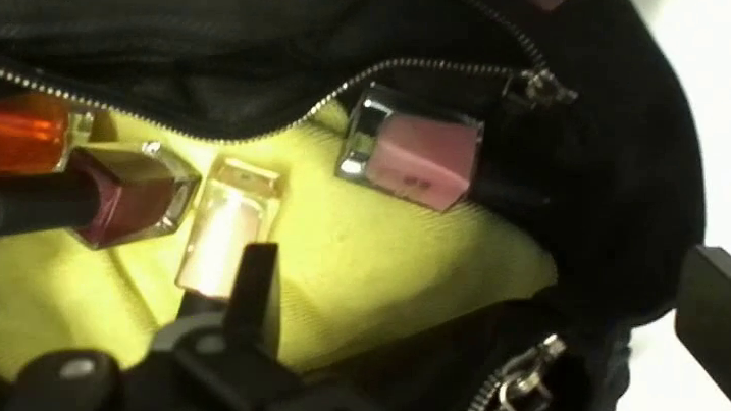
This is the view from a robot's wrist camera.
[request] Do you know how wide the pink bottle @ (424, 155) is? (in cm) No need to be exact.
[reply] approximately 4 centimetres
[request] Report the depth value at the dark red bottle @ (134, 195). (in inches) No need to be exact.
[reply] approximately 10 inches
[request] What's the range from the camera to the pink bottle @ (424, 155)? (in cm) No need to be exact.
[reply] approximately 25 centimetres
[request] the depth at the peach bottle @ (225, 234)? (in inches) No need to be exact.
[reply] approximately 10 inches
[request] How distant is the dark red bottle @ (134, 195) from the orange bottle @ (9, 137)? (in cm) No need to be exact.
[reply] approximately 5 centimetres
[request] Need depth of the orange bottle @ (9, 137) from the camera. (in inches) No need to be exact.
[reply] approximately 10 inches
